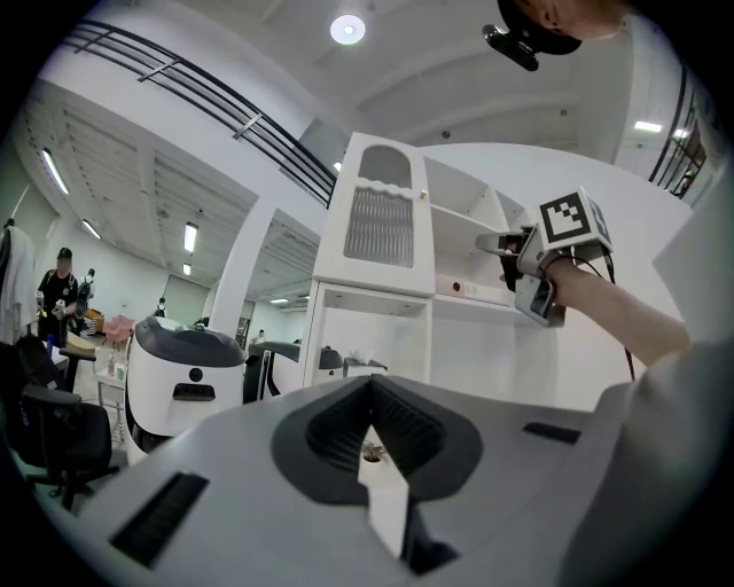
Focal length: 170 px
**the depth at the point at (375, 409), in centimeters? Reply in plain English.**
Looks like 10 cm.

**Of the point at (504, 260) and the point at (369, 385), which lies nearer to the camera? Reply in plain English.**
The point at (369, 385) is closest.

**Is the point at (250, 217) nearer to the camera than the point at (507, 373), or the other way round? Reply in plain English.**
The point at (507, 373) sits closer.

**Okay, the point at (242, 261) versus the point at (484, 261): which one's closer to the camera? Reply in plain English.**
That would be the point at (484, 261).

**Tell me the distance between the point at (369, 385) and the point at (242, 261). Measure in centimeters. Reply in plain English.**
approx 165 cm

